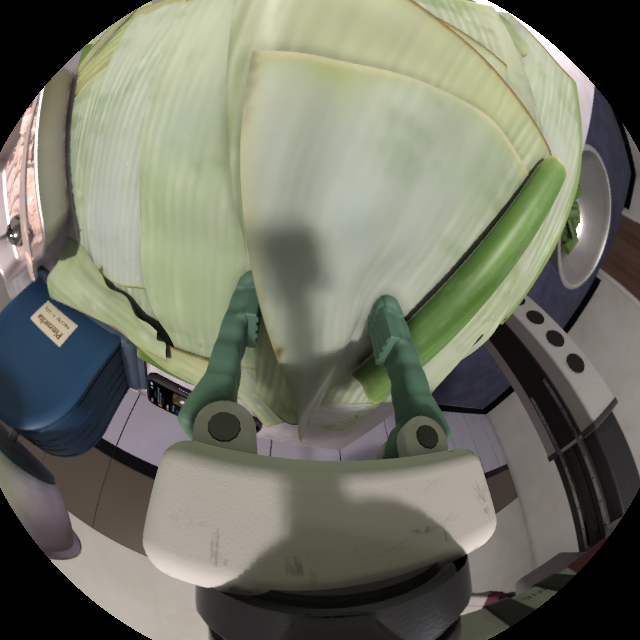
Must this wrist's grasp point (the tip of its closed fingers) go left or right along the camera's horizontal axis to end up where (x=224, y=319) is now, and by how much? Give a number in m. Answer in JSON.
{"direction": "left", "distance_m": 0.042}

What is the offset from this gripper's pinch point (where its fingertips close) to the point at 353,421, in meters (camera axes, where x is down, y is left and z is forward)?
(0.132, -0.040, 0.103)

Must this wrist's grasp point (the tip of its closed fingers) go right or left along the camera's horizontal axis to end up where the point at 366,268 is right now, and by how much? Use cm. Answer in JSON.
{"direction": "right", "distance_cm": 2.5}

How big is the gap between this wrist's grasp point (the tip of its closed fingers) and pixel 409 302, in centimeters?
6.1

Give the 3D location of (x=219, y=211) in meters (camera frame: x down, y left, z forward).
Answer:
(-0.058, 0.054, 0.098)

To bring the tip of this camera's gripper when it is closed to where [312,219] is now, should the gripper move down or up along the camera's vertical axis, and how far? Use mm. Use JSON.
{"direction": "up", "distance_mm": 30}

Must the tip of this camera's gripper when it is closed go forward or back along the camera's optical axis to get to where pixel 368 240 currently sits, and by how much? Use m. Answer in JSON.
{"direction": "back", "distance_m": 0.037}

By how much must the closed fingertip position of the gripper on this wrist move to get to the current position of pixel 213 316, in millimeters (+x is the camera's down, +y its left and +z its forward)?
(8, 76, 6)

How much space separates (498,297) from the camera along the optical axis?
0.454ft

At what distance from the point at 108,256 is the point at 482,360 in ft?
6.115

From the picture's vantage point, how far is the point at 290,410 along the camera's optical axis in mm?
160

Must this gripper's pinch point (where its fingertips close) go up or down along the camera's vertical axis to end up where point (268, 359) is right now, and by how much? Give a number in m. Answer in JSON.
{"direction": "down", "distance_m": 0.041}

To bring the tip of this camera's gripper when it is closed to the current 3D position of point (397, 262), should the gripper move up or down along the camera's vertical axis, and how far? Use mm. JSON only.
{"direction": "up", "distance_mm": 22}

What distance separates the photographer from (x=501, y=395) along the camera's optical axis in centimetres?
167.7

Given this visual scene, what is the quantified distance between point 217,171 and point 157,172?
0.043m

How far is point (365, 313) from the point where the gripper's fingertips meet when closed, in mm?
31

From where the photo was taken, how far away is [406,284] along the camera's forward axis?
131mm

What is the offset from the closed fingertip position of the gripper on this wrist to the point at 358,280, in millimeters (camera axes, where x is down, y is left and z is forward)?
(-11, -21, -19)

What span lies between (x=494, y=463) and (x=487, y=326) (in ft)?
7.270

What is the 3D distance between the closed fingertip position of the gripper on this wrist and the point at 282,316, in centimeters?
5.1
